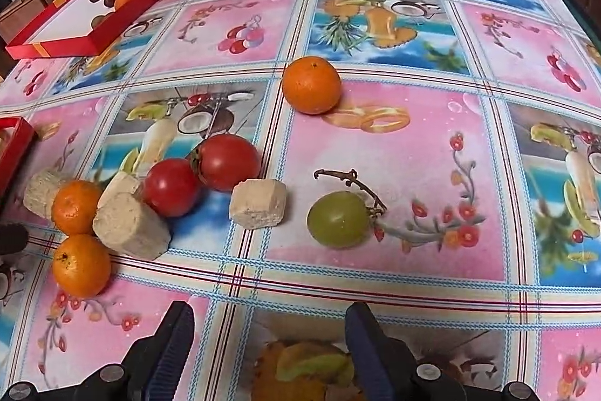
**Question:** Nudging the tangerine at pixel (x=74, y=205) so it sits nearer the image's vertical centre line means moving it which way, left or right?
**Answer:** right

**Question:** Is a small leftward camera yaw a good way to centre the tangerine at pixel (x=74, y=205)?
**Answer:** yes

